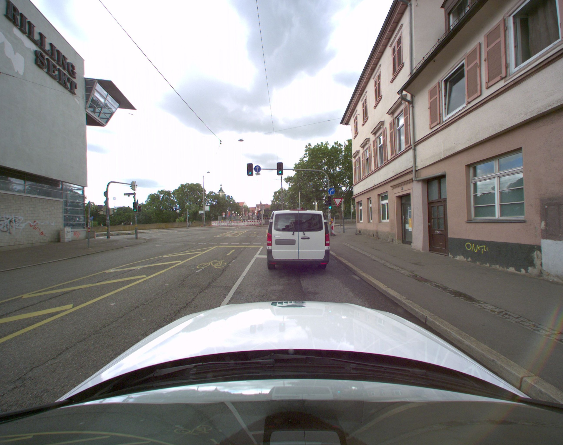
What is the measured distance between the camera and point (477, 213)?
263 inches

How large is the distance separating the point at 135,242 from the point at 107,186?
362 inches

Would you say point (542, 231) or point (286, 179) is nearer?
point (542, 231)

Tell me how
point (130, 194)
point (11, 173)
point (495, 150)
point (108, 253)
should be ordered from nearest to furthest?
point (495, 150) → point (108, 253) → point (11, 173) → point (130, 194)

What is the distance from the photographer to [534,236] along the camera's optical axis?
4987 millimetres

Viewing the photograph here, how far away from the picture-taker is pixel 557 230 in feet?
15.0

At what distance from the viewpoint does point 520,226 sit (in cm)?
528

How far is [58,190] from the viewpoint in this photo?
650 inches

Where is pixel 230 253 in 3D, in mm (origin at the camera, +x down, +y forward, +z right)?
(1452, 9637, -2513)

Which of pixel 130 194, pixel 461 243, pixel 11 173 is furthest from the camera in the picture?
pixel 130 194

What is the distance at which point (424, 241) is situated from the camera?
8999mm

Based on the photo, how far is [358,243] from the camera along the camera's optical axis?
1212 cm

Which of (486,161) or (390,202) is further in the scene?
(390,202)

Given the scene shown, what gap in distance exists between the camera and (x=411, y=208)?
986cm

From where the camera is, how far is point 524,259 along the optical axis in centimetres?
520

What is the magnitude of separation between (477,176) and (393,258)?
362cm

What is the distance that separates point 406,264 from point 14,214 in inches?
861

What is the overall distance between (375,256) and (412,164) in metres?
4.69

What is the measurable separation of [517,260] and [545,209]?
1397 millimetres

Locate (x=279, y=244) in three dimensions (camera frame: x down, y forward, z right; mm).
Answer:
(665, 5963, -185)

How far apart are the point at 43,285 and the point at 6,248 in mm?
13132

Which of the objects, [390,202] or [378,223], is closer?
[390,202]

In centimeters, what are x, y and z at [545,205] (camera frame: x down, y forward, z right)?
(-34, 476, 587)
